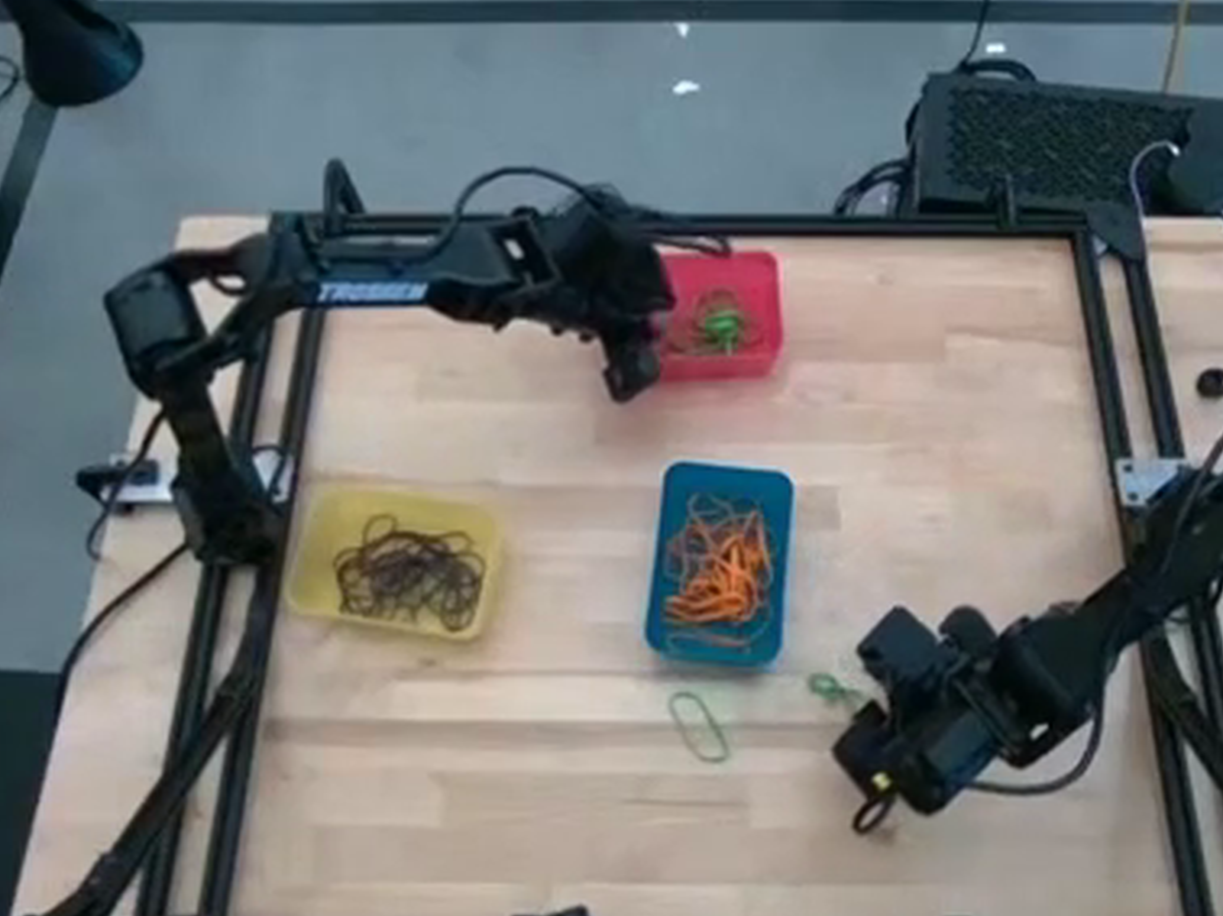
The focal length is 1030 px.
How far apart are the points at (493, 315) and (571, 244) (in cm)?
9.0
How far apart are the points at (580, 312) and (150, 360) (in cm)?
36.2
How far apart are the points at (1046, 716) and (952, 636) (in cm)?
18.6
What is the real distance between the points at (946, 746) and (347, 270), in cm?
54.6
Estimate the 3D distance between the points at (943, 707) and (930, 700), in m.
0.062
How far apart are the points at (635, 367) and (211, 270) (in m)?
0.371
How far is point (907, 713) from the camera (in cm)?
85.6
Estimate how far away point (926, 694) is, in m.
0.820
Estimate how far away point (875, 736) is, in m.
0.834
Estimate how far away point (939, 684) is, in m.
0.819
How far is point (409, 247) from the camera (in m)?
0.804
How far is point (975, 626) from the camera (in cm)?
90.2
